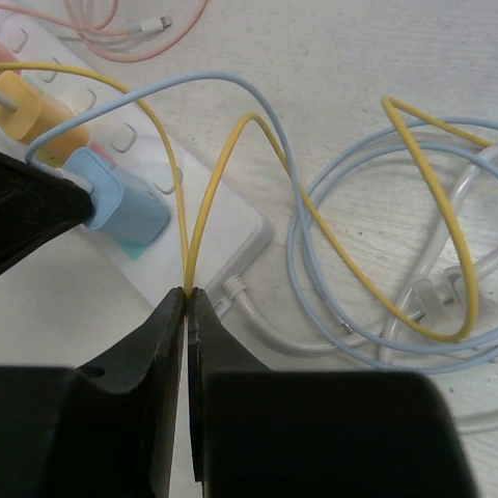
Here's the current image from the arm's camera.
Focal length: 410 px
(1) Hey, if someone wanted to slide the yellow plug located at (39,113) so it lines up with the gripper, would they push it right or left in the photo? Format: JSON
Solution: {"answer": "right"}
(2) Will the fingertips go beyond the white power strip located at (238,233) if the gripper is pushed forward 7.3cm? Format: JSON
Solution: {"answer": true}
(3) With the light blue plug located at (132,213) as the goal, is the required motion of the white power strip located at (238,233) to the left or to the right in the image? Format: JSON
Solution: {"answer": "left"}
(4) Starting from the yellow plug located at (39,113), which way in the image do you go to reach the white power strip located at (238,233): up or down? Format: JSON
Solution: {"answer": "down"}
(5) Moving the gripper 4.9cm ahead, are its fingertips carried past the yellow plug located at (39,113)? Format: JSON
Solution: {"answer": false}
